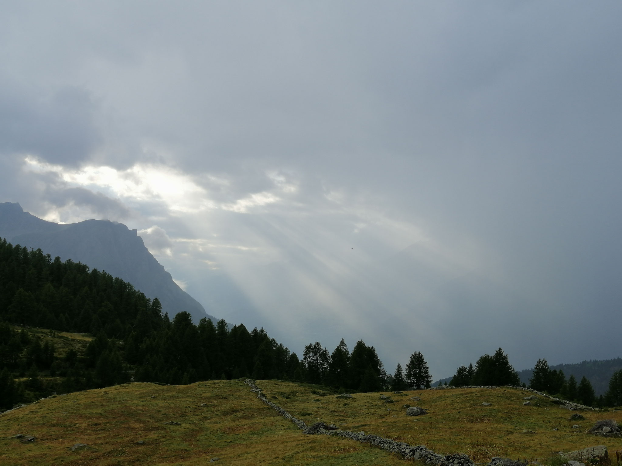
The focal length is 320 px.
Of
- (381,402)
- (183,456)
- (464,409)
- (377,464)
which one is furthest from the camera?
(381,402)

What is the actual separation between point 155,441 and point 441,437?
34.9 metres

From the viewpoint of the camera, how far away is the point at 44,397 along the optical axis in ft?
218

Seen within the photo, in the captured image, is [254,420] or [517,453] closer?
[517,453]

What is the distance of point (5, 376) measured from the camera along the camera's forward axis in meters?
66.9

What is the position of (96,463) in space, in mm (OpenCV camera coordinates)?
(-22357, 24066, 33281)

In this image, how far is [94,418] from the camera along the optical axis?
157 ft

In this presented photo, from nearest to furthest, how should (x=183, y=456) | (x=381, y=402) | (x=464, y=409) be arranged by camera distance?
(x=183, y=456) < (x=464, y=409) < (x=381, y=402)

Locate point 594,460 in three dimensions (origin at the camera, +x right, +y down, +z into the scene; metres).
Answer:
(18.00, 14.48, 20.30)

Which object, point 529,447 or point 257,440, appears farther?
point 257,440

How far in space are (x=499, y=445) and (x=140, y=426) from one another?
4662 cm

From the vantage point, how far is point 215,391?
70.3 meters

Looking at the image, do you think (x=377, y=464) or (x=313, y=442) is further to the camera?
(x=313, y=442)

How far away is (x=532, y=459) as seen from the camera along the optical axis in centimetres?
2547

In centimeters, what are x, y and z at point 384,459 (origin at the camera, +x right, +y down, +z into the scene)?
(637, 1971, 2773)

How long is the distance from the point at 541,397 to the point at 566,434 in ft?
84.5

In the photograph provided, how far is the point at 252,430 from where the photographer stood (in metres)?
46.6

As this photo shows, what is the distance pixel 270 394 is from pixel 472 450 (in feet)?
167

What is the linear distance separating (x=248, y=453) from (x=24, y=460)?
22.9 meters

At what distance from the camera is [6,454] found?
34.2 metres

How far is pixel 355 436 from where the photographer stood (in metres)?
37.2

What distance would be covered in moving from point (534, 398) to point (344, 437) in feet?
126

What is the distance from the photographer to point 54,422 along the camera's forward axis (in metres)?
45.2
